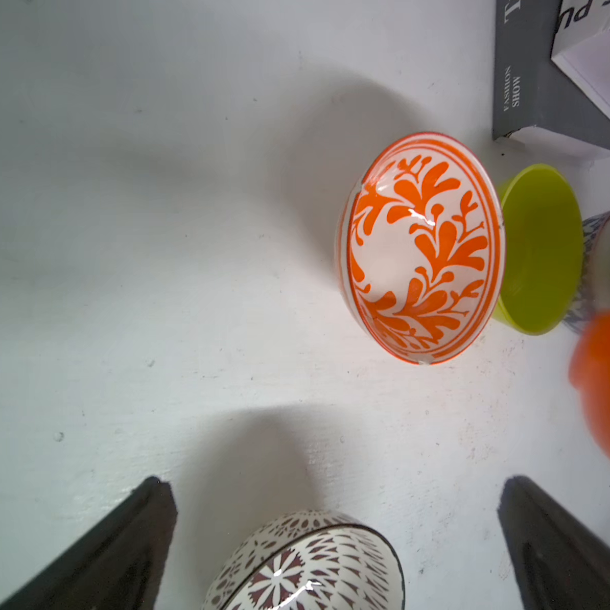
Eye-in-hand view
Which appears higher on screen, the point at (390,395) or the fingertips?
The point at (390,395).

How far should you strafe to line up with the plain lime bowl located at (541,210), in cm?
16 centimetres right.

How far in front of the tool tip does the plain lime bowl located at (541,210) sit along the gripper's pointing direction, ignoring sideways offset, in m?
Roughly 0.21 metres.

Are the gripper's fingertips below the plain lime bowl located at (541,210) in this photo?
Yes.

